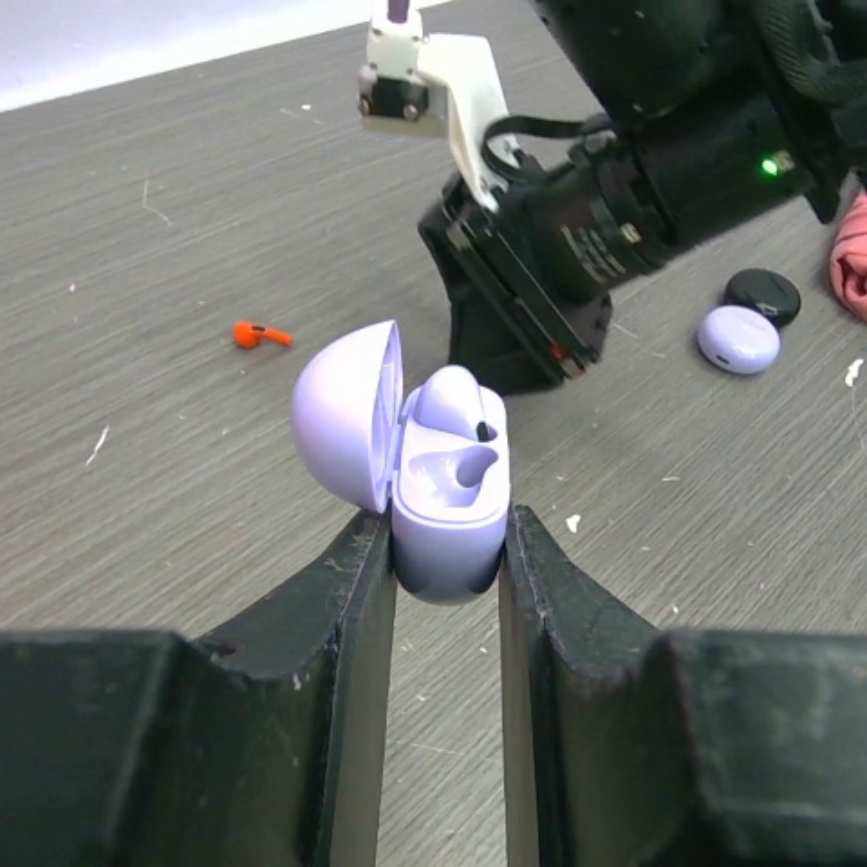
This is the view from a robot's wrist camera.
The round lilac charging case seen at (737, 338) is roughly 48 mm across.
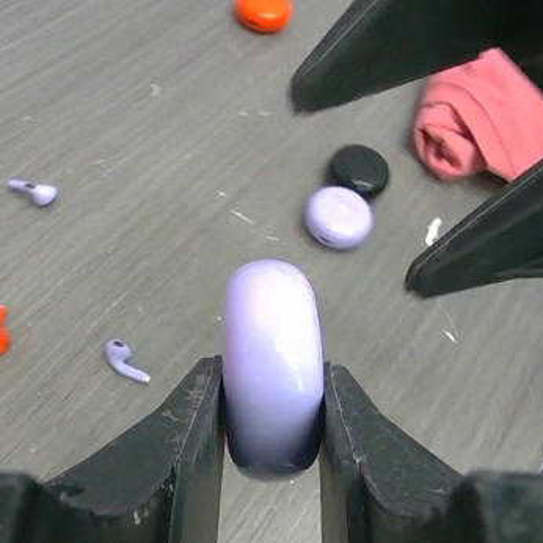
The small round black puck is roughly 44 mm across.
